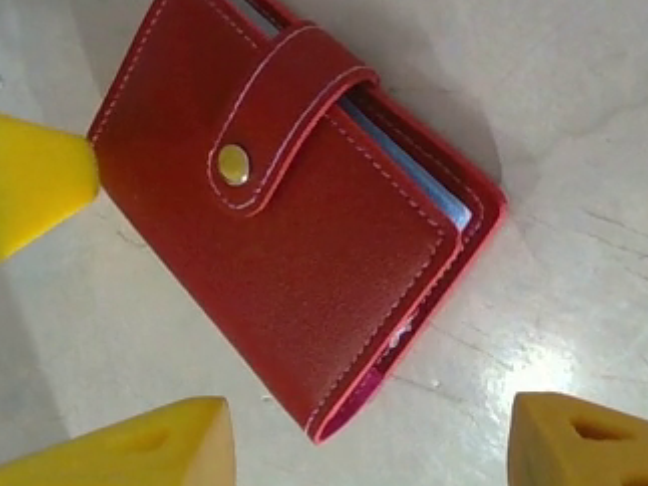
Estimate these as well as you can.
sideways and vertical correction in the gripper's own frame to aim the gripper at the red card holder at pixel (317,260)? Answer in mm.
10 mm to the left, 29 mm down
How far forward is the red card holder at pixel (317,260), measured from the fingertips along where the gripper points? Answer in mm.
79 mm
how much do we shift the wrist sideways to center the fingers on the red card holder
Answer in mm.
10 mm to the left
